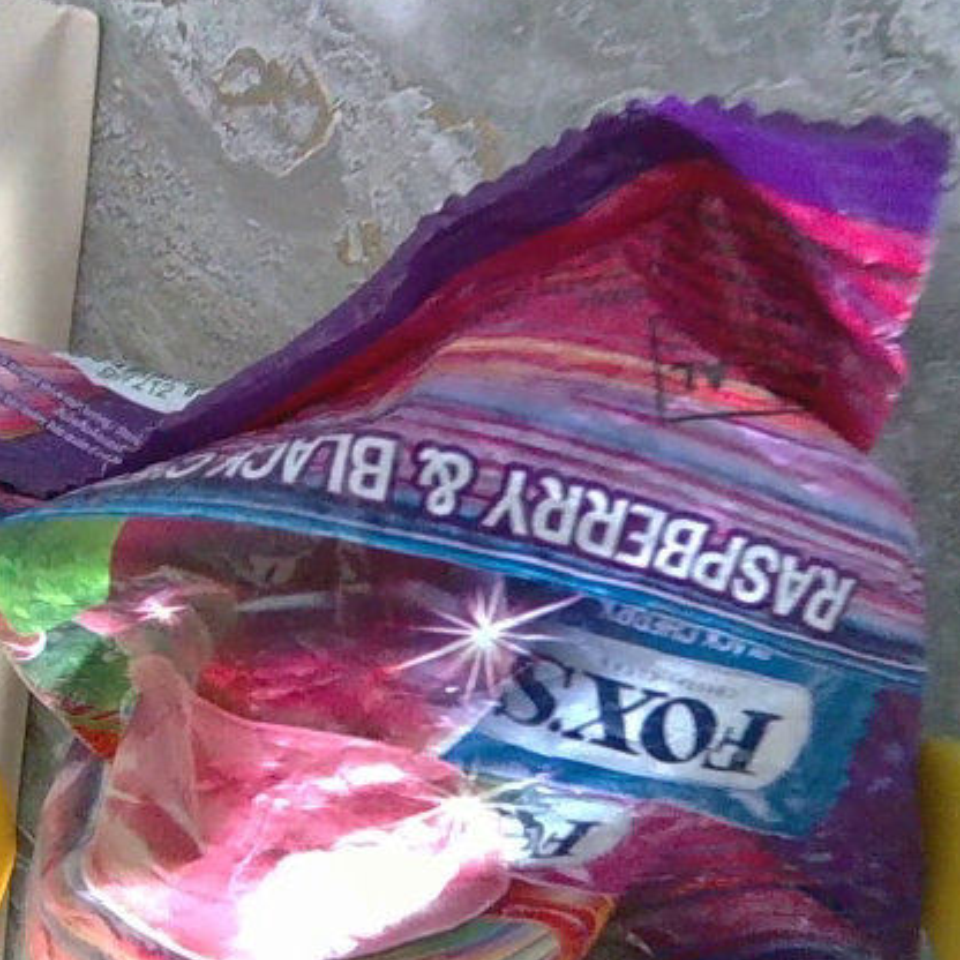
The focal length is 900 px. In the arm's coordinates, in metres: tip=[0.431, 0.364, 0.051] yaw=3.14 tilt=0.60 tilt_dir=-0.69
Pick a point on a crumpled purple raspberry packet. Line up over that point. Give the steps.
Crumpled purple raspberry packet: at (626, 428)
Spot straight below the gripper: (454, 790)
Gap right in the image: about 0.022 m
Gap up in the image: about 0.038 m
Image right, in the arm's axes = (cos(yaw), sin(yaw)) = (cos(3.14), sin(3.14)) = (-1.000, 0.002)
Image up, in the arm's axes = (-sin(yaw), cos(yaw)) = (-0.002, -1.000)
Move = gap right * image right + gap up * image up = 0.022 * (-1.000, 0.002) + 0.038 * (-0.002, -1.000) = (-0.022, -0.038) m
New position = tip + move = (0.431, 0.364) + (-0.022, -0.038) = (0.409, 0.326) m
Distance to move = sqrt((-0.022)^2 + (-0.038)^2) = 0.044 m
Lined up before moving (within 0.02 m)? 0.044 >= 0.02, so no
